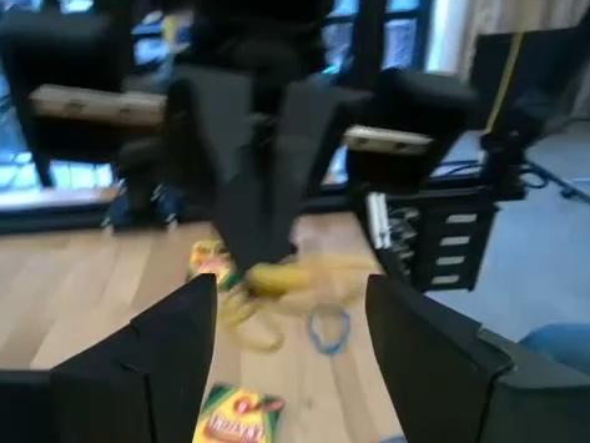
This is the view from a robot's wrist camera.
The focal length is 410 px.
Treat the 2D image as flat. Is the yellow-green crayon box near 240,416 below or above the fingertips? In the 2D image, the yellow-green crayon box near 240,416 is below the fingertips.
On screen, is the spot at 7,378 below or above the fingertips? In the picture, the spot at 7,378 is below the fingertips.
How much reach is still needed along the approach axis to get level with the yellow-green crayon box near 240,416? It's 187 mm.
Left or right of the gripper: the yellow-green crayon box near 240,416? Should be left.
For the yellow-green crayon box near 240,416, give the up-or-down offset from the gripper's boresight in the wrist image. I'd say 235 mm down.
